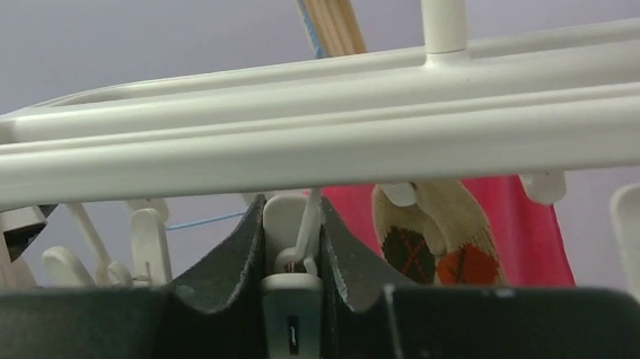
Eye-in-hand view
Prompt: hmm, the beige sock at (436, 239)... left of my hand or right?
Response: Right.

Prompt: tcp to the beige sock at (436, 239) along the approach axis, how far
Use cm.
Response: 1.3 cm.

